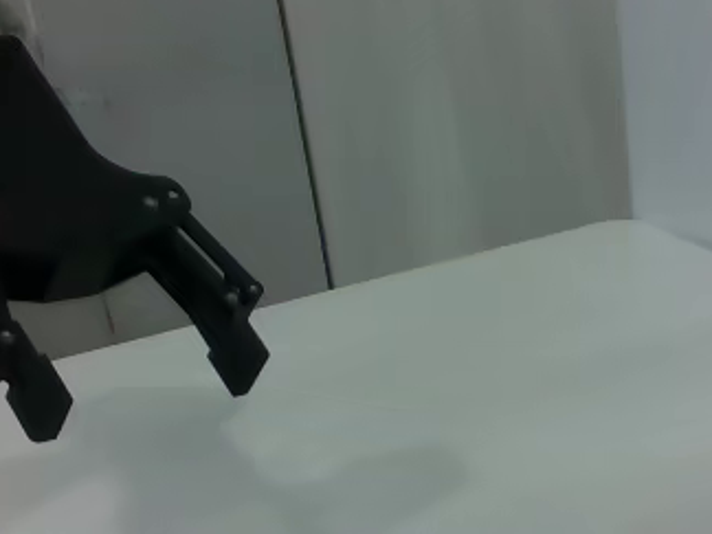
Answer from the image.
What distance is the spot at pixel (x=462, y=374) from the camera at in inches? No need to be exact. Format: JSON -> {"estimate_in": 27}
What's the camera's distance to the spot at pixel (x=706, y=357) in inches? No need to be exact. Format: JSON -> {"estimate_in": 27}
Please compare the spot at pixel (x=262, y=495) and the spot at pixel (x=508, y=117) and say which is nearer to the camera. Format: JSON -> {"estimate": "spot at pixel (x=262, y=495)"}
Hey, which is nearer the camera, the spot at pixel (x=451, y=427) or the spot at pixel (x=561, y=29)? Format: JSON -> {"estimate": "spot at pixel (x=451, y=427)"}
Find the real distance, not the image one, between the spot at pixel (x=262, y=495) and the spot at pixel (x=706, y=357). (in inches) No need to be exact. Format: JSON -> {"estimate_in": 10}
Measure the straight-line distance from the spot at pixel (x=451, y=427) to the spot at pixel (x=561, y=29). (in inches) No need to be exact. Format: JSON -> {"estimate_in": 27}
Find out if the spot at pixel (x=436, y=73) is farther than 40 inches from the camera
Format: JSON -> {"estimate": true}
